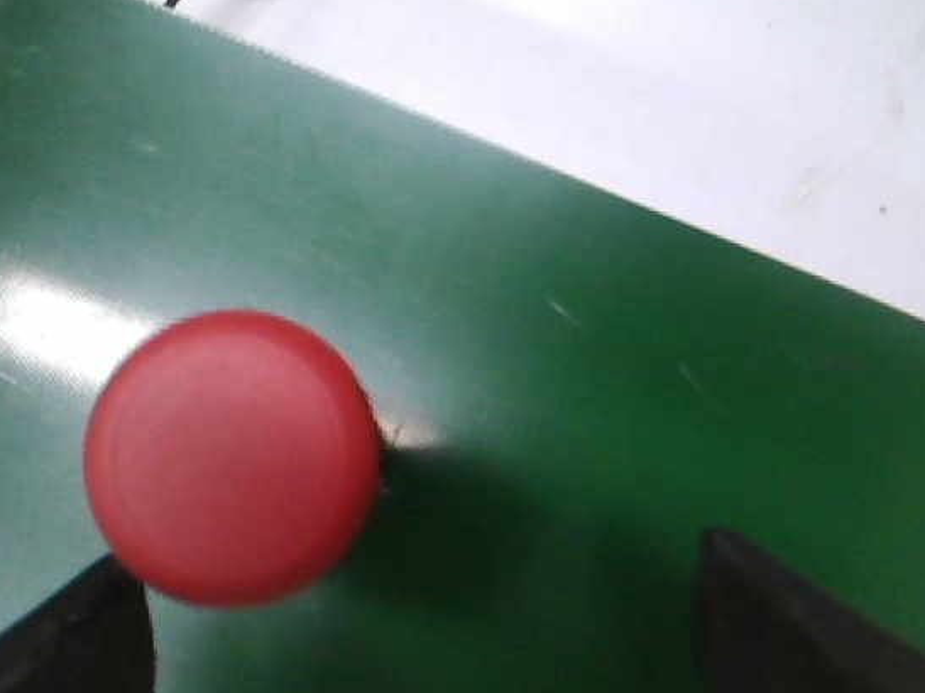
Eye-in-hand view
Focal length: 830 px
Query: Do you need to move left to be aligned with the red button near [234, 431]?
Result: Yes.
